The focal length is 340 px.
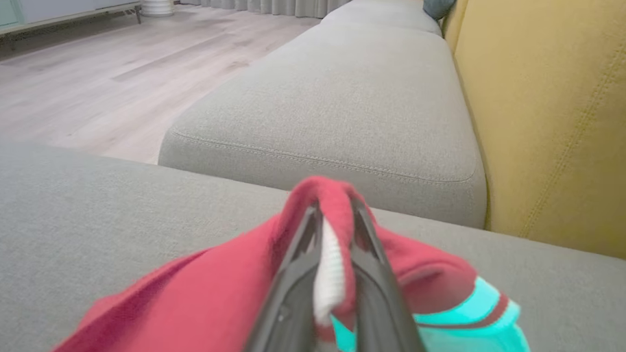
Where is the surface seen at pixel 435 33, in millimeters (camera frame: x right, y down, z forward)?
(531, -616, 1438)

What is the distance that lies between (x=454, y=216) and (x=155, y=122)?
4.032 ft

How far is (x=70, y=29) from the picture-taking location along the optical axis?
8.578 ft

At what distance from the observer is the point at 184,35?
2598 mm

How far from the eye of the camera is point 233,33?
2.73 metres

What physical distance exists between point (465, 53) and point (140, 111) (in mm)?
1264

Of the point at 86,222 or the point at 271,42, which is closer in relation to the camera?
the point at 86,222

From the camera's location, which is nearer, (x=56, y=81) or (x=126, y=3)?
(x=56, y=81)

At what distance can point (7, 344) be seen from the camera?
0.712 feet

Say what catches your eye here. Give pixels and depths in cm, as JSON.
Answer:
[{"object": "yellow backrest", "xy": [612, 79], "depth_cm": 32.4}]

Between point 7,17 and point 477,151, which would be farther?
point 7,17

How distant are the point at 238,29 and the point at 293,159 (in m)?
2.70

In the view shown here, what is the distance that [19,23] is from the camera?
6.522 feet

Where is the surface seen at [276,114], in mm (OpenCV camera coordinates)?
(-62, -106, 592)

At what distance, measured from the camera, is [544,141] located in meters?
0.41

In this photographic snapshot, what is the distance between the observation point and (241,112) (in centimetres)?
60.2

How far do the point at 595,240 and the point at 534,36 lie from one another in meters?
0.31

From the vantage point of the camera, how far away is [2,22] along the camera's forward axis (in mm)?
1900
